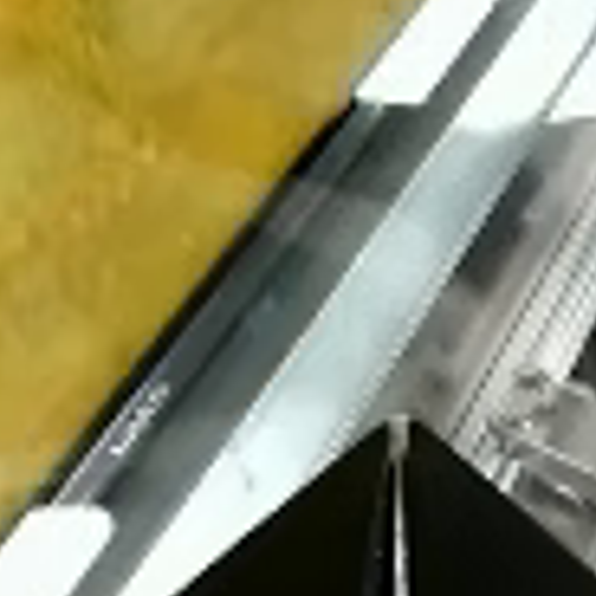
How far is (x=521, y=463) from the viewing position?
568 millimetres

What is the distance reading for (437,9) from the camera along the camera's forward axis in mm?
571

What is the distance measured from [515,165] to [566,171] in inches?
1.96

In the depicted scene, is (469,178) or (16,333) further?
(469,178)

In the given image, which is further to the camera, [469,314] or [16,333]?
[469,314]

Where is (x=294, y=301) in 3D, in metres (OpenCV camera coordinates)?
(-0.001, 0.001, 0.513)

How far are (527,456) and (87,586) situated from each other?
18.5 cm

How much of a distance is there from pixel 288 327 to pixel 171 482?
6.9cm

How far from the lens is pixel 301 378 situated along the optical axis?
0.503 meters

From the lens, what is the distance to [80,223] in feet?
1.432

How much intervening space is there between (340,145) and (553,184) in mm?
136

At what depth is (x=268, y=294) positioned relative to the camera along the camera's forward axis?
0.509 meters

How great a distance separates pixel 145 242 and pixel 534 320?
210 millimetres

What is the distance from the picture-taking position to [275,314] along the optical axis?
20.01 inches

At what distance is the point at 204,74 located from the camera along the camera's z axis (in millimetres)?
473

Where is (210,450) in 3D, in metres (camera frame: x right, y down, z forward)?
(-0.026, 0.046, 0.477)

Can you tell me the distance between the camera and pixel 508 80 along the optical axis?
0.600m

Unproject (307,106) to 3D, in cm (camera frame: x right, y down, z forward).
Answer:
(0.3, -6.4, 51.7)

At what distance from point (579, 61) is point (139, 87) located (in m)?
0.262

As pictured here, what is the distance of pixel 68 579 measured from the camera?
44.3cm
